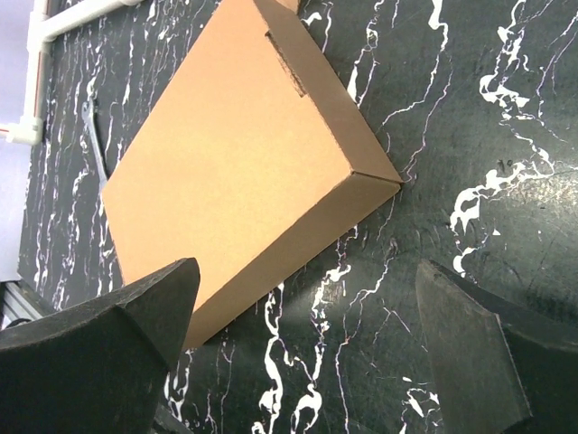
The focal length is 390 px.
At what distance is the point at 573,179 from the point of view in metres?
0.189

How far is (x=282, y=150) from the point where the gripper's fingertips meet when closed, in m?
0.116

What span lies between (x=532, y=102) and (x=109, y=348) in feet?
0.746

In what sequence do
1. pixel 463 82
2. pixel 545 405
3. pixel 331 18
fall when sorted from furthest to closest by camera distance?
1. pixel 331 18
2. pixel 463 82
3. pixel 545 405

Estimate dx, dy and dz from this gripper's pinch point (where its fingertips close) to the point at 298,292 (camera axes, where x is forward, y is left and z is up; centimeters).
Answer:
(16.4, -0.2, -4.1)

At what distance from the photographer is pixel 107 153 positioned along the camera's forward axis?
0.568 meters

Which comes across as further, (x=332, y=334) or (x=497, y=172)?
(x=332, y=334)

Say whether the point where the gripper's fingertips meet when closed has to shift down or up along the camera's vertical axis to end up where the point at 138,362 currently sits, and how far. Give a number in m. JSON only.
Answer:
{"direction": "down", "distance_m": 0.019}

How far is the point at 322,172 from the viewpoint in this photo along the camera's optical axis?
22.5 cm

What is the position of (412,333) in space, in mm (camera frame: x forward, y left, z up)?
(244, -79, -75)

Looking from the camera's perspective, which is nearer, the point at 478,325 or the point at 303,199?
the point at 478,325

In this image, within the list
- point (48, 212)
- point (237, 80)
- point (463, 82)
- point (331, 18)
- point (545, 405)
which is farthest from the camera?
point (48, 212)

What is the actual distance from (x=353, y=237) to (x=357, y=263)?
19 millimetres

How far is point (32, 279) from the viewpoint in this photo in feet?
2.493

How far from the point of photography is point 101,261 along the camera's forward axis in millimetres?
563

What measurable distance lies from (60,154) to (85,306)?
0.701 meters

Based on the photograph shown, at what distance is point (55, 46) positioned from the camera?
751 mm

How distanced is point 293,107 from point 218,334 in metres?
0.236

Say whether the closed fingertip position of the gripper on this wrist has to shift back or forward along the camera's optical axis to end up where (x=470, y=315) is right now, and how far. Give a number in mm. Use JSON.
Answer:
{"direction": "back", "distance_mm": 57}

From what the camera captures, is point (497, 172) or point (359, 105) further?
point (359, 105)

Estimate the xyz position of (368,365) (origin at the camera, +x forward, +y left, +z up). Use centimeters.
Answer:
(26.5, -5.5, -10.3)

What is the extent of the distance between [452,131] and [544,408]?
0.661 feet

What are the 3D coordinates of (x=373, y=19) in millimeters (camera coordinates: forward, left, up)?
(280, -61, 143)

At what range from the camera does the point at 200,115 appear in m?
0.307

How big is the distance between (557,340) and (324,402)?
9.95 inches

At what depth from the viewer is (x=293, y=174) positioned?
240 mm

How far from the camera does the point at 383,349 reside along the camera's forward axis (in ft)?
0.846
